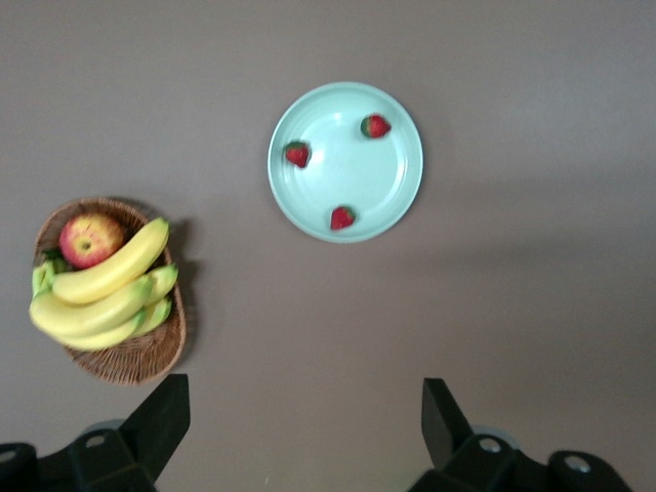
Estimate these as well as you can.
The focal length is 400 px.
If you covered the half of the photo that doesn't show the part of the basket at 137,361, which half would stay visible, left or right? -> Left.
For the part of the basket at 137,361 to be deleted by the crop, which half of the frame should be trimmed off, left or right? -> Left.
